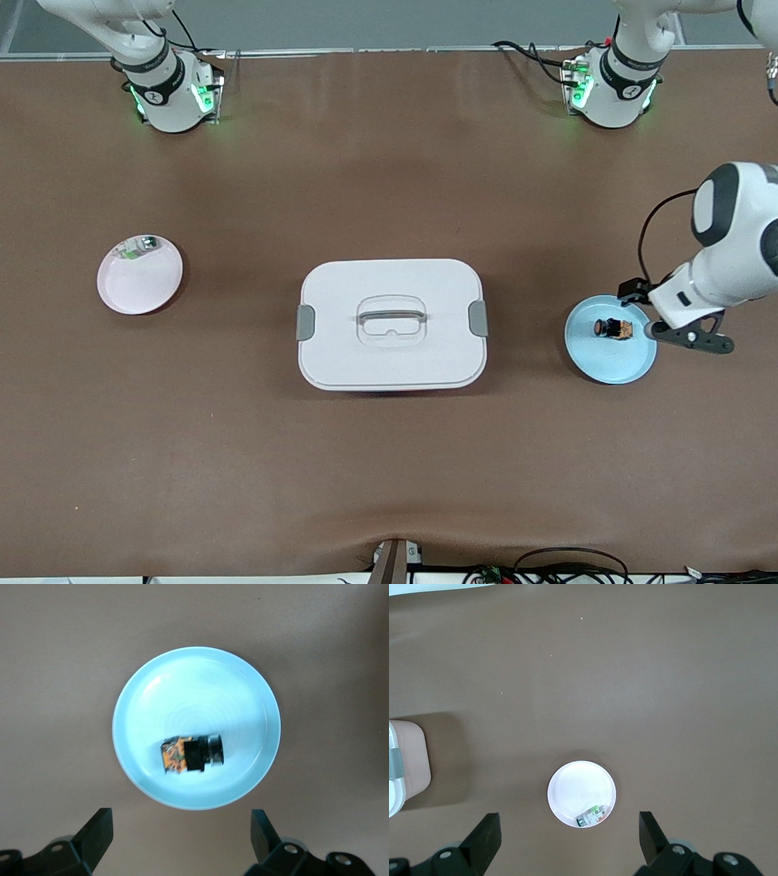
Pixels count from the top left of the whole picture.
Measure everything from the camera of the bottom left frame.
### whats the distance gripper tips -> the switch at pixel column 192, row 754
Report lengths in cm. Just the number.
9.6

